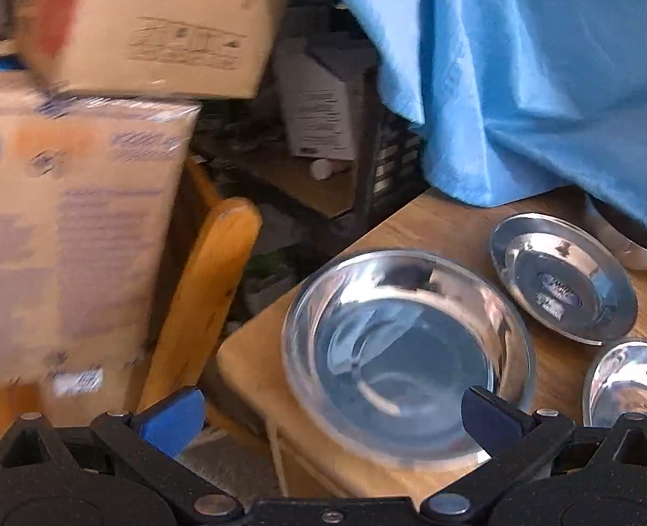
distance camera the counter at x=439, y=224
Looks like 41.2 cm.
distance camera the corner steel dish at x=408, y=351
Looks like 29.3 cm.
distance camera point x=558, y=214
Looks like 42.9 cm.
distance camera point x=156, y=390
Looks like 47.1 cm.
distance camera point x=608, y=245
Looks like 35.4 cm.
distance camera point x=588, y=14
Looks like 25.8 cm.
